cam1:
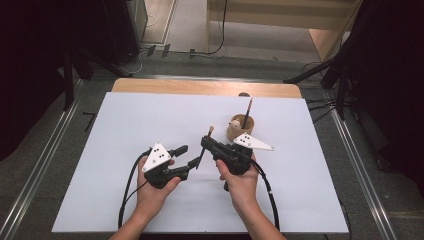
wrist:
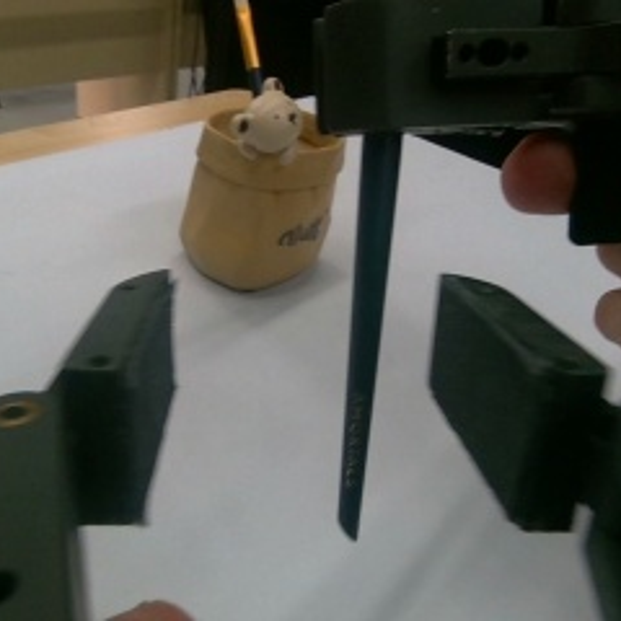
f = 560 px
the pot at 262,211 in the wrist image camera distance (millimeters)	272
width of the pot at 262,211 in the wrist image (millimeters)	74
